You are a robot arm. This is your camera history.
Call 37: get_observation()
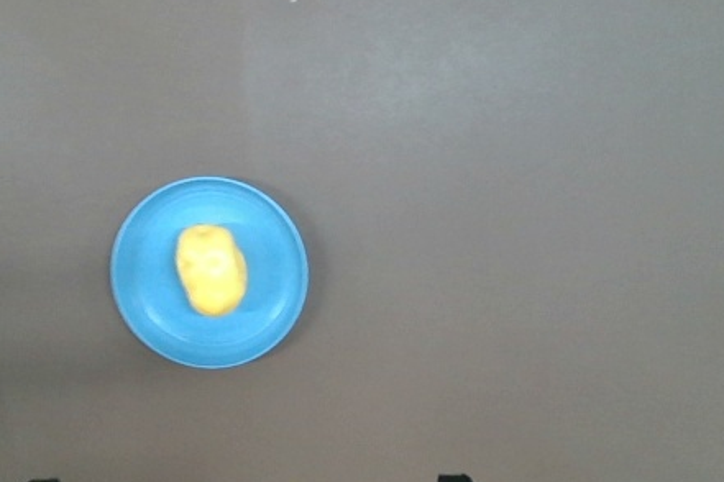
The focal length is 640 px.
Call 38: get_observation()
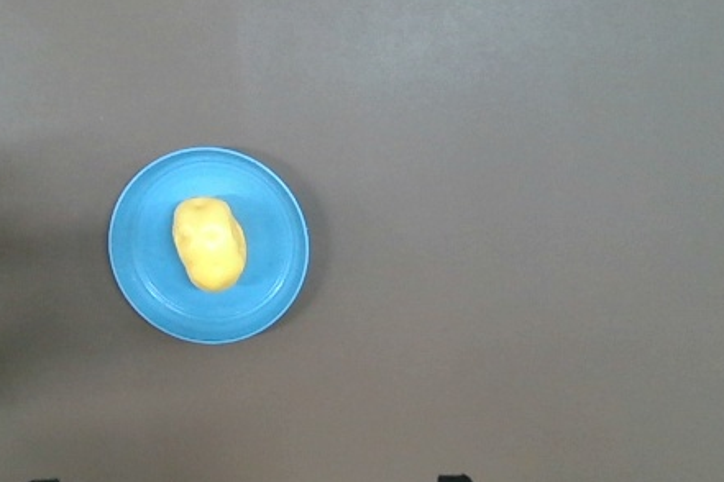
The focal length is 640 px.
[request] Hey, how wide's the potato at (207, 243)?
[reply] 6.3 centimetres.
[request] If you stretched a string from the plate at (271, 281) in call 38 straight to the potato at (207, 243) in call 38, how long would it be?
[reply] 8.9 centimetres.
